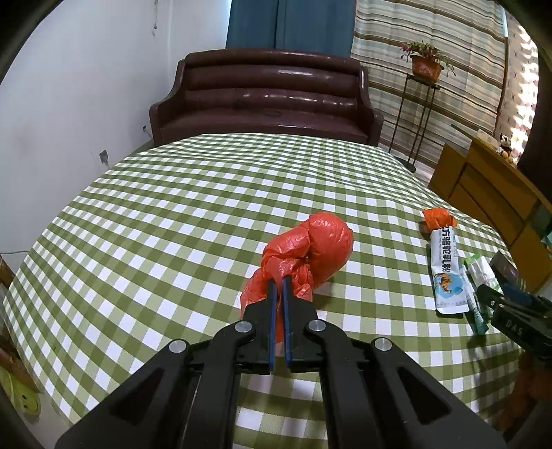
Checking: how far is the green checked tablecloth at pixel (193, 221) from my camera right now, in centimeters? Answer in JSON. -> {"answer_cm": 21.8}
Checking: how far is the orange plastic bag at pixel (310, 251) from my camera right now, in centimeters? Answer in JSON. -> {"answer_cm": 13.0}
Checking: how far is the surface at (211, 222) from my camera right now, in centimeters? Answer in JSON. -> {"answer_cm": 21.9}
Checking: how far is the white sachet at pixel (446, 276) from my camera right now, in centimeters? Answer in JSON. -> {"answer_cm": 16.3}
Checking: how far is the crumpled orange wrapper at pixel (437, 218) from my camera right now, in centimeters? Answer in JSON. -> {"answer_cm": 20.5}
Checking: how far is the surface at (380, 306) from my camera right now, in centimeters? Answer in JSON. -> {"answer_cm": 15.9}
